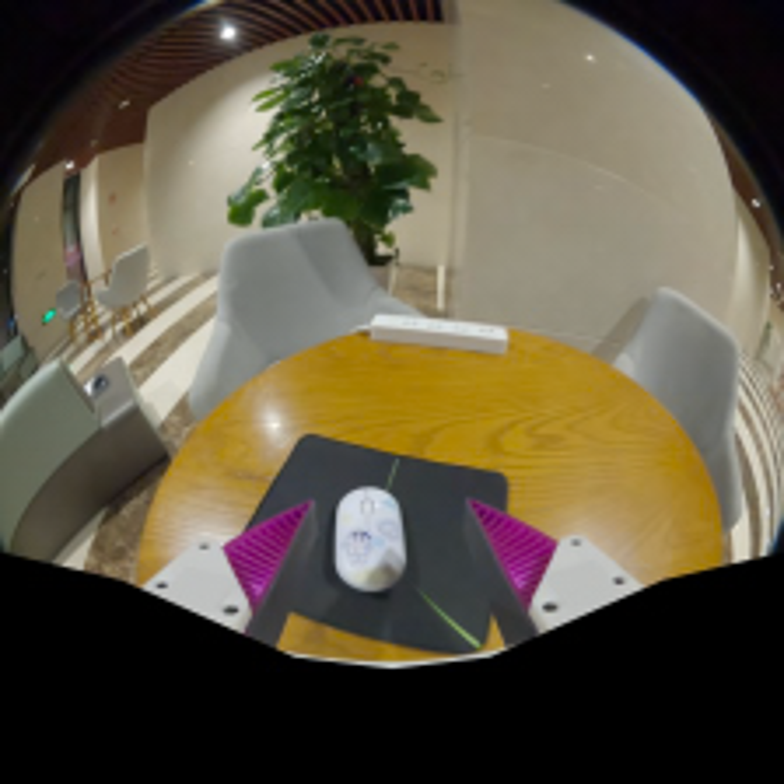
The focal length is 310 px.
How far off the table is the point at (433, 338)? 1.5 centimeters
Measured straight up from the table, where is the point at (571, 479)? 0.0 centimeters
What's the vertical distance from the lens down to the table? 27.2 centimeters
